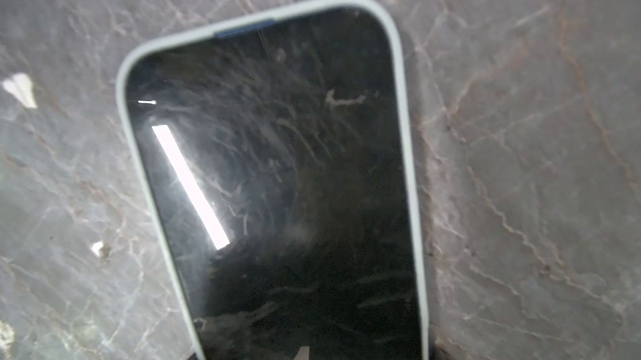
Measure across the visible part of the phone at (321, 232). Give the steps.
Actual span ≈ 8.5 cm
Opposite edges: (164, 249), (419, 222)
Span in the image = sqrt((419 - 164)^2 + (249 - 222)^2) = 256 px
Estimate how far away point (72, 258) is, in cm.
9.1
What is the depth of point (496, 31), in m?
0.075
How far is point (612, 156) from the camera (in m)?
0.081
